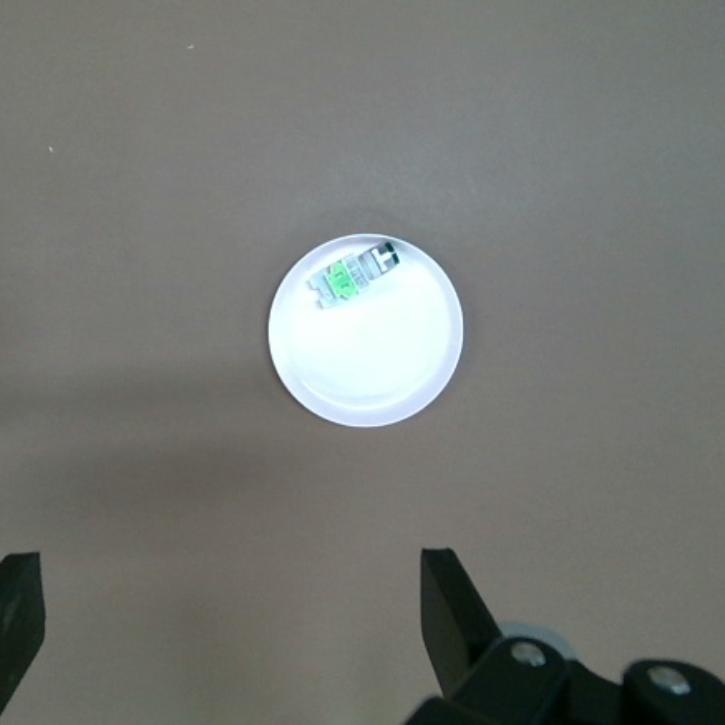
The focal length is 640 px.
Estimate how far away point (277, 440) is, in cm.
64.3
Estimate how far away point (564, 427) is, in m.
0.631
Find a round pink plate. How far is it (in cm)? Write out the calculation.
Location: (379, 369)
Edges: (267, 330), (463, 330)
Size in the image = 463 − 267 = 196 px
Physical size ≈ 18.8 cm
Distance from the camera = focal length × physical size / size in the image = 640 × 18.8 / 196 = 61.4 cm
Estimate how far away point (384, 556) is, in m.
0.649
